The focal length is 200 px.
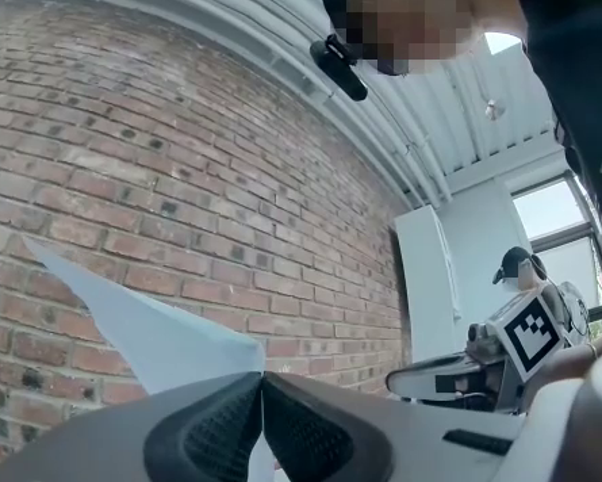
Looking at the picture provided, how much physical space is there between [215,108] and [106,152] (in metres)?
0.454

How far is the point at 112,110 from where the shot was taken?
0.396 meters

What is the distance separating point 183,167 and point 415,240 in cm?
138.5

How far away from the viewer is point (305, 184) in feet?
2.972

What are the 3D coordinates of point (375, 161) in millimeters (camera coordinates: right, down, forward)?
(704, -744, 1909)

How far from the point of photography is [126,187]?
37.4 cm

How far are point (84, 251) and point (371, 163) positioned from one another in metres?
2.051

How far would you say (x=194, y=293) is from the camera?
41.2cm

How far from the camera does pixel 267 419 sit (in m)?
0.082

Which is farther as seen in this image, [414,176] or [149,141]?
[414,176]

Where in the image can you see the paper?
[148, 322]

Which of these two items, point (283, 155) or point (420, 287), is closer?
point (283, 155)

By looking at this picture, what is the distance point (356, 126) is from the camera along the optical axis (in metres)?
1.576

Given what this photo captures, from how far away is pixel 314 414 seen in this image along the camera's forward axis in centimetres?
6.1

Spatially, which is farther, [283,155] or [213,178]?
[283,155]

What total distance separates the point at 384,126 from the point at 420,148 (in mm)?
425

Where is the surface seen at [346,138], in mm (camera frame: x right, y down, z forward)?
(382, -819, 1621)

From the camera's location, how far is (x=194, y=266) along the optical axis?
0.435 metres
